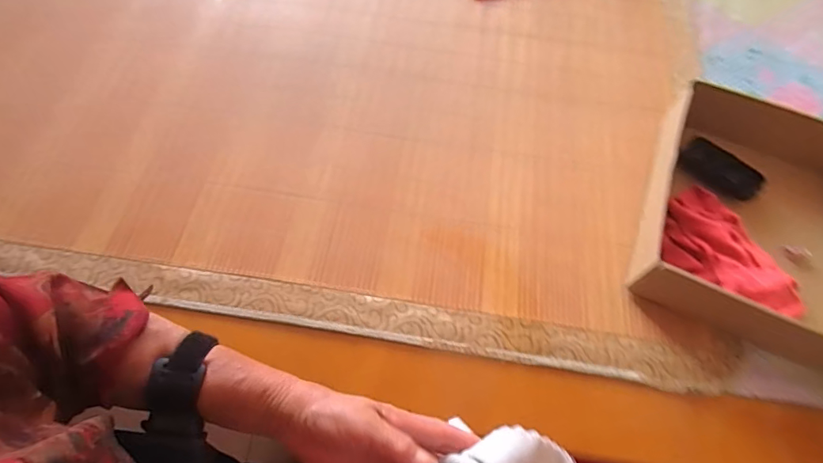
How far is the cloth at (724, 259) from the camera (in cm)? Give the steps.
Opposite edges: (661, 240), (804, 306)
Actual size ≈ 20.6 cm
Apparent size = √((804 - 661)² + (306 - 240)²) = 157 px
Focal length ≈ 460 px
Depth = focal length × actual size / apparent size = 460 × 20.6 / 157 = 60.4 cm
